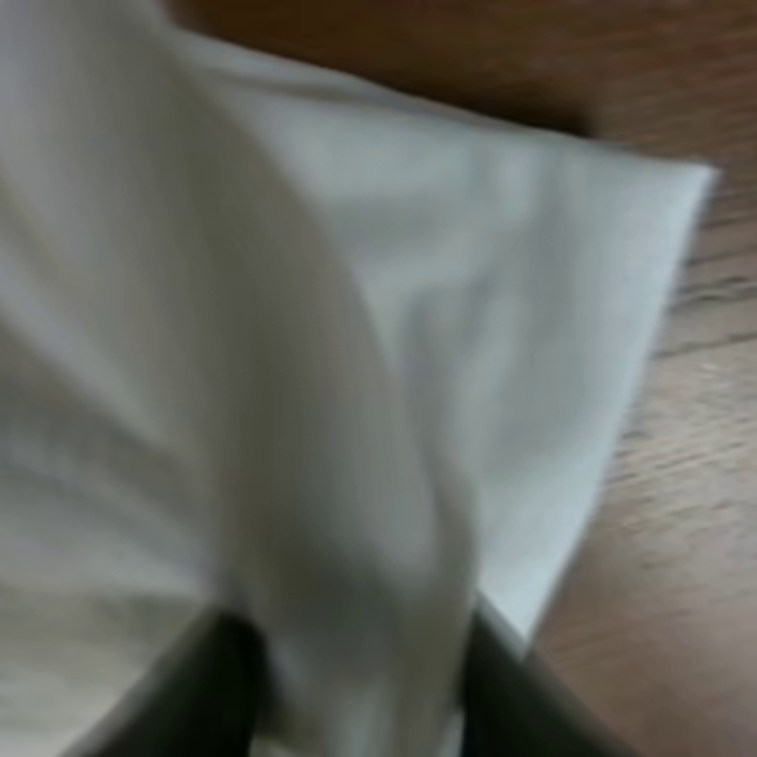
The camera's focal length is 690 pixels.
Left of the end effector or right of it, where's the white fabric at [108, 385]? left
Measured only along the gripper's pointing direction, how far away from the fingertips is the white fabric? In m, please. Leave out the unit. 0.042
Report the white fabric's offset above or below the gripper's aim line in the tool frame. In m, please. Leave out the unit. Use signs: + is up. 0.016
